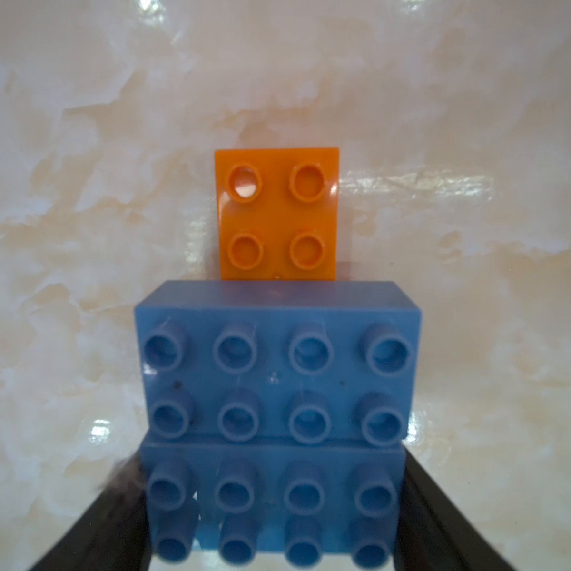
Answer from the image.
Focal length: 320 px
In the eye-in-hand camera, the up/down gap between the gripper's aim and the orange brick is 7.2 cm up.
The left-right offset of the orange brick with respect to the end effector is 0.3 cm to the right.
Counting only the direction the gripper points, the orange brick is ahead of the jaw tips by 2.2 cm.
